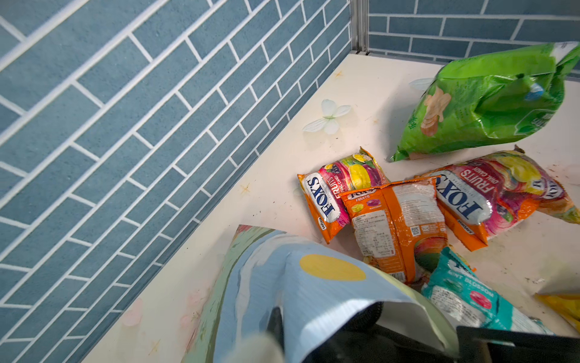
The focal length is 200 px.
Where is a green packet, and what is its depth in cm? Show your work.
Location: (492, 97)
Edge pixels: (477, 56), (493, 144)
Apparent size = √((493 - 477)² + (144 - 56)²) = 89 px
Actual size ≈ 11.7 cm
Distance from the camera = focal length × actual size / apparent size = 200 × 11.7 / 89 = 26.3 cm
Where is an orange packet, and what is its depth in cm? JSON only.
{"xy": [397, 220], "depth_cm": 27.8}
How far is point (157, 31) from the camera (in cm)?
28.9
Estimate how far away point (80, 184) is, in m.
0.31
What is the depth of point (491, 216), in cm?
24.5
